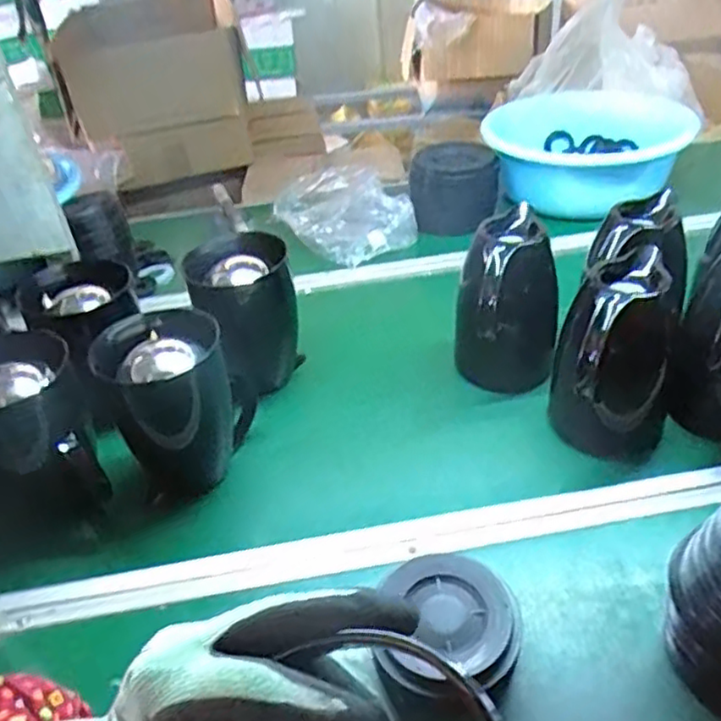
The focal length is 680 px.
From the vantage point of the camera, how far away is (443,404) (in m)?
0.88

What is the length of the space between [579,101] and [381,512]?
102.9cm

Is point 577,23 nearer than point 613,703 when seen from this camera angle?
No

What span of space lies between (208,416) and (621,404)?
461mm

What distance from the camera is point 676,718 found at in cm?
53.4

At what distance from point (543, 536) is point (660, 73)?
5.331ft

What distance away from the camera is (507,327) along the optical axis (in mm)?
854

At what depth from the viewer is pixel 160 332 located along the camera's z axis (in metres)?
0.72

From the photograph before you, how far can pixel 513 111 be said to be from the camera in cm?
133.7

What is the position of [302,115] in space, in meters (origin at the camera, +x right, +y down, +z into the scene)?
(-0.201, -0.849, 2.342)

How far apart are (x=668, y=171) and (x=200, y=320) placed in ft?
3.05

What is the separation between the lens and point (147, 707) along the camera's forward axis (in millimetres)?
244

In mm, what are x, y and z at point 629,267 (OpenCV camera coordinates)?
(288, -99, 723)

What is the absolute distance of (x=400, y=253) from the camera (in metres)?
1.19

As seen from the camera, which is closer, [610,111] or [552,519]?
[552,519]

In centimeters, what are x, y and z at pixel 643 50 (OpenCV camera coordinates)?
(76.7, -84.0, 183.0)

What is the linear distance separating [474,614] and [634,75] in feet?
5.75

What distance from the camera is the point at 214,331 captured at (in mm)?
679

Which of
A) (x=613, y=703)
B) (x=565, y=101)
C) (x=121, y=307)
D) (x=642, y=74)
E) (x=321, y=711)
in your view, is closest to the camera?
(x=321, y=711)

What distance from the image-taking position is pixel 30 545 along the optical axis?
2.559ft

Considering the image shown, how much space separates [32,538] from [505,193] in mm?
936

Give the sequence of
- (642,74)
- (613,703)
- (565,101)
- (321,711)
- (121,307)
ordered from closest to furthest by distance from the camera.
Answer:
(321,711)
(613,703)
(121,307)
(565,101)
(642,74)
